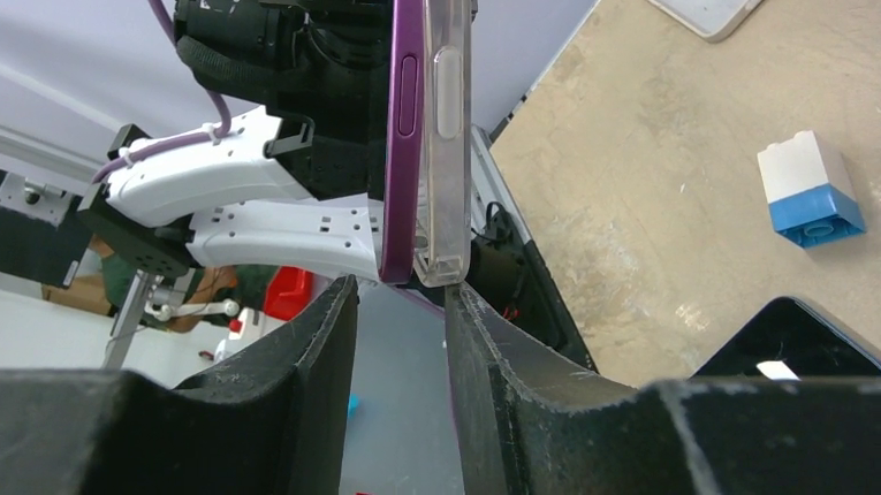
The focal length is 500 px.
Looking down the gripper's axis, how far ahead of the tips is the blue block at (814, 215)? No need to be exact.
11 cm
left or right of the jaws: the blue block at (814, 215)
Right
